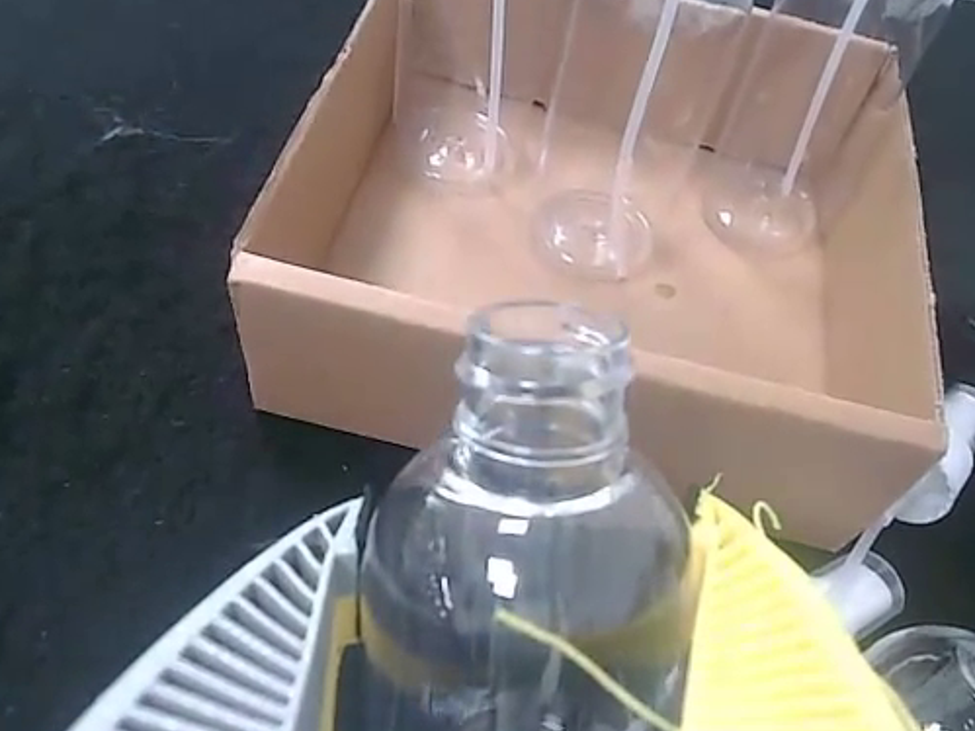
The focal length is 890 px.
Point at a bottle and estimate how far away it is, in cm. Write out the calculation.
Location: (532, 516)
Edges: (362, 588), (696, 588)
Apparent span = 696 - 362 = 334 px
Physical span: about 4.2 cm
Distance from the camera = focal length * physical span / apparent span = 890 * 4.2 / 334 = 11.2 cm
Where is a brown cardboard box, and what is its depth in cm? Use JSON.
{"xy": [770, 389], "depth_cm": 18.7}
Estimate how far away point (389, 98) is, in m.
0.296
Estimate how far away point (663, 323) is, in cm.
26.7
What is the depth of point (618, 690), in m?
0.105
